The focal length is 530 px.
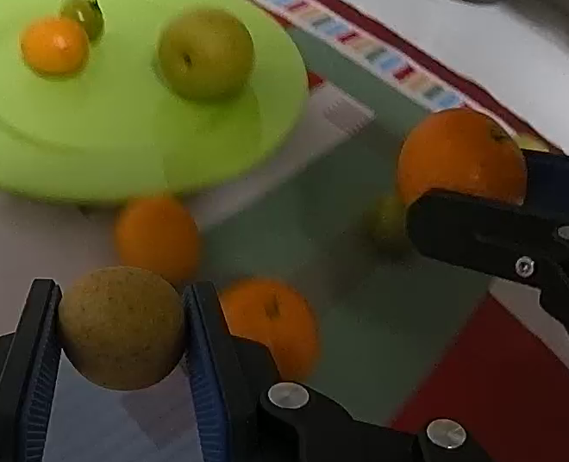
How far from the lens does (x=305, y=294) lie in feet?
0.71

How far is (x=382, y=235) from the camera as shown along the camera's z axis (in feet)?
0.76

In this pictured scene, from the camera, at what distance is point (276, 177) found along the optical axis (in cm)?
25.5

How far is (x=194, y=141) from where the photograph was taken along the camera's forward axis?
0.24 m

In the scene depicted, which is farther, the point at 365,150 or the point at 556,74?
the point at 556,74

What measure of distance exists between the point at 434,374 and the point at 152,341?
0.14 meters

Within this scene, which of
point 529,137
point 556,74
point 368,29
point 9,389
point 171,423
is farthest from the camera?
point 556,74

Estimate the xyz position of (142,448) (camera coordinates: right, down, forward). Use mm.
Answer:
(-42, 73, 162)

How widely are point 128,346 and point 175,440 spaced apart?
83 mm

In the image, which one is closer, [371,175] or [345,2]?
[371,175]

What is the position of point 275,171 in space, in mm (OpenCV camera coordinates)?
(-4, -29, 258)

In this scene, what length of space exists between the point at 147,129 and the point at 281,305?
0.408 ft

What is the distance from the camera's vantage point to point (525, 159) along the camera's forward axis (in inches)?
6.43

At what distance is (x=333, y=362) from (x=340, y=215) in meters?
0.07

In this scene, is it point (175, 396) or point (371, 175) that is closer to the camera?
point (175, 396)

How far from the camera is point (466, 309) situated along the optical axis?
23.4cm

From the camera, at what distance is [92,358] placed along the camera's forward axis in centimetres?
9.8

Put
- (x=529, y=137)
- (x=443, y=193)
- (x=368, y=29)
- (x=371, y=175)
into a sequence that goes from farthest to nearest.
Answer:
(x=368, y=29) > (x=529, y=137) > (x=371, y=175) > (x=443, y=193)

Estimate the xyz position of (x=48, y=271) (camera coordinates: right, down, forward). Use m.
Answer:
(-0.091, 0.017, 0.192)

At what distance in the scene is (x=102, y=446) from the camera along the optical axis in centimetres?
15.8

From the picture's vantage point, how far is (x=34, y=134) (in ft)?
0.75

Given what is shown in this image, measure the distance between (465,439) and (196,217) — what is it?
16.9 cm

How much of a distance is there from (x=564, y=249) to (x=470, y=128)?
1.99 inches
